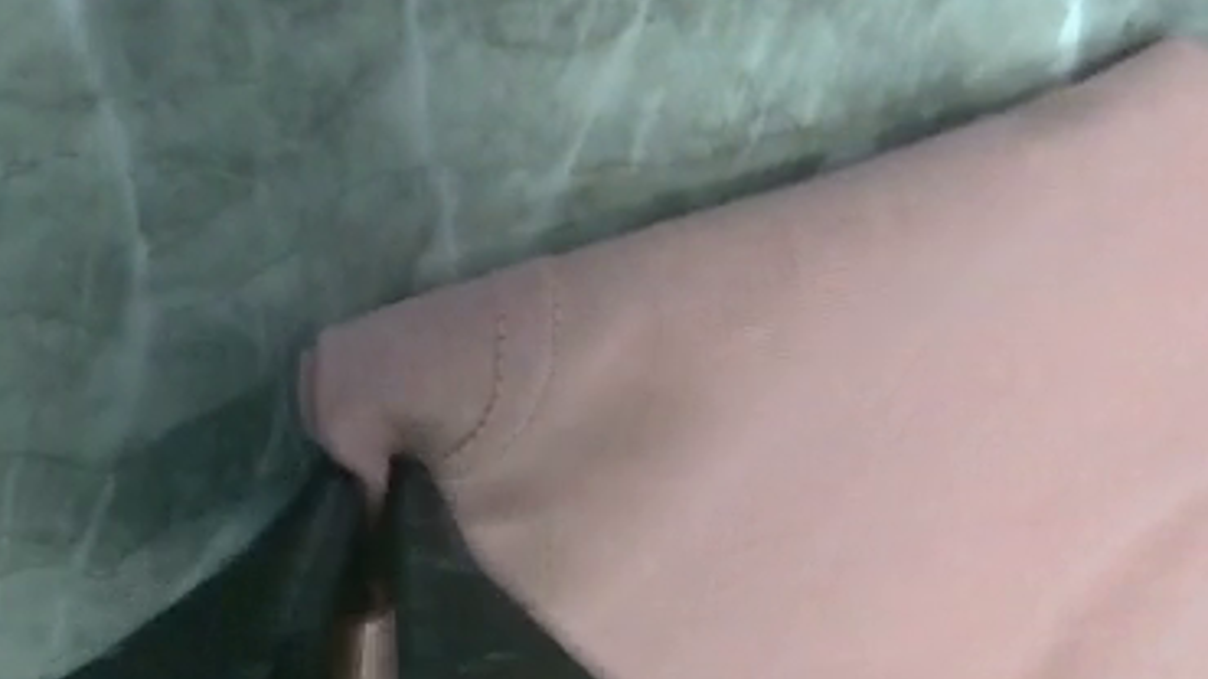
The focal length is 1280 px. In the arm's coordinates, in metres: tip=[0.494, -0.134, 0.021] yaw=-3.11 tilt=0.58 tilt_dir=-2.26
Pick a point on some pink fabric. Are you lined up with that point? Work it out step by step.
Pink fabric: pixel (1059, 419)
Spot straight below the gripper: (361, 462)
Error right in the image ≈ 0.112 m
Error up in the image ≈ -0.017 m (measured parallel to the ground, though from here the point appears above the landing spot)
Image right, in the arm's axes = (cos(yaw), sin(yaw)) = (cos(-3.11), sin(-3.11)) = (-1.000, -0.032)
Image up, in the arm's axes = (-sin(yaw), cos(yaw)) = (0.032, -1.000)
Move = error right × image right + error up × image up = 0.112 × (-1.000, -0.032) + (-0.017) × (0.032, -1.000) = (-0.113, 0.013) m
New position = tip + move = (0.494, -0.134) + (-0.113, 0.013) = (0.381, -0.121) m
Distance to move = √((-0.113)² + 0.013²) = 0.114 m
Lined up (within 0.02 m)? 0.114 ≥ 0.02, so no
